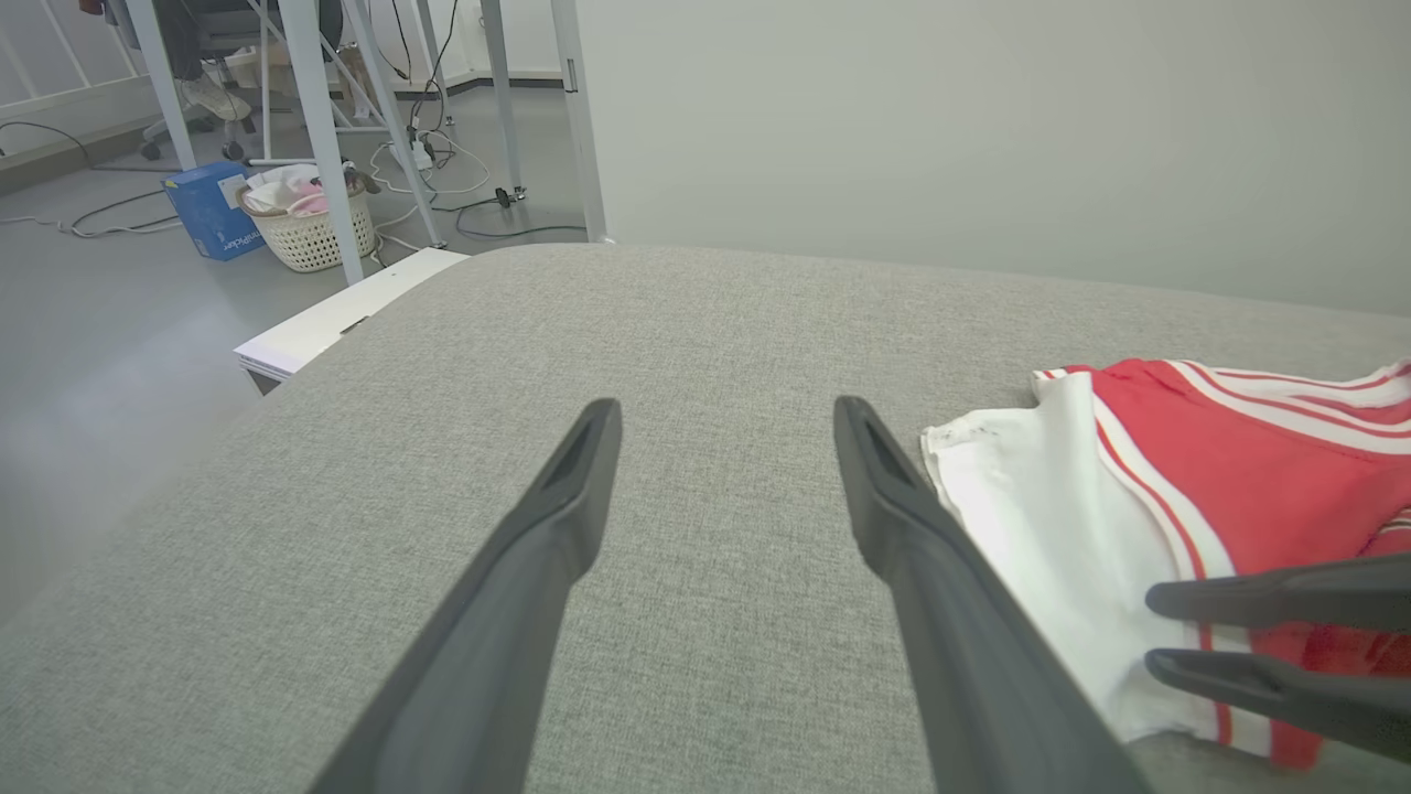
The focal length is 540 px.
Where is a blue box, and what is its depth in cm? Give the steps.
Pixel: (203, 189)
Edge pixels: (201, 166), (228, 259)
Apparent size = √((228 - 201)² + (259 - 166)²) = 97 px
Actual size ≈ 21.4 cm
Depth = focal length × actual size / apparent size = 540 × 21.4 / 97 = 119.1 cm
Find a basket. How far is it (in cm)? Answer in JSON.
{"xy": [301, 240], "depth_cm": 113.9}
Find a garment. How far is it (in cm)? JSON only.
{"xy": [1183, 470], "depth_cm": 20.3}
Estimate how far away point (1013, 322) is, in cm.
31.5
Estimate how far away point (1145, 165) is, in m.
0.497
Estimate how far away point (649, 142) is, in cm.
62.4
